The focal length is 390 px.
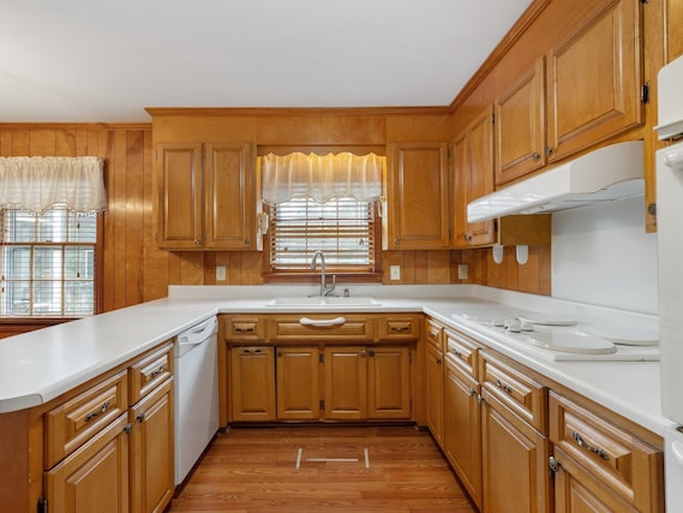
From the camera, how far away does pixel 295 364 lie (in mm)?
2697

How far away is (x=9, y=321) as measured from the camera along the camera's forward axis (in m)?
3.21

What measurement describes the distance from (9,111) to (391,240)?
3.15m

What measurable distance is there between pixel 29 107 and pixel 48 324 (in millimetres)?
1744

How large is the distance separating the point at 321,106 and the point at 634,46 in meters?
2.09

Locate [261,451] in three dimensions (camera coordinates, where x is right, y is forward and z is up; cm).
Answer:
(-50, 244, -121)

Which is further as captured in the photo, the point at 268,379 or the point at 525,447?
the point at 268,379

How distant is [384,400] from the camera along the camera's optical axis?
2.72 metres

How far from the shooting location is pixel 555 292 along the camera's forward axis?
2.18 metres

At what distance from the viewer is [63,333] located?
162cm

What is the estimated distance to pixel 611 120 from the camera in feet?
4.34

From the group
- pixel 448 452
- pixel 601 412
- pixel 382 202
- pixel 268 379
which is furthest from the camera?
pixel 382 202

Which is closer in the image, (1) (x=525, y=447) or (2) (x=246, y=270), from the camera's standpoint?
(1) (x=525, y=447)

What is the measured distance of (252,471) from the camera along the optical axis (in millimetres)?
2206

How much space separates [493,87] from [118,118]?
2.85 meters

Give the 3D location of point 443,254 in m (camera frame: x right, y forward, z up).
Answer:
(0.84, 3.28, 0.02)

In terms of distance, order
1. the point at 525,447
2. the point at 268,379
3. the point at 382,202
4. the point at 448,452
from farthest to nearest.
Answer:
1. the point at 382,202
2. the point at 268,379
3. the point at 448,452
4. the point at 525,447

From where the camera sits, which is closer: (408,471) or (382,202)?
(408,471)

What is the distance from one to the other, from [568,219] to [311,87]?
5.82 feet

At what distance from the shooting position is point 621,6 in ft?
4.23

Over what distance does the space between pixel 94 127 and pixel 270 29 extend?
7.07ft

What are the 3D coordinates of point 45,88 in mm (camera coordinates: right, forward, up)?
(-2018, 2601, 1143)

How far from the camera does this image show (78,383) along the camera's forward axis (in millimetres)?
1088
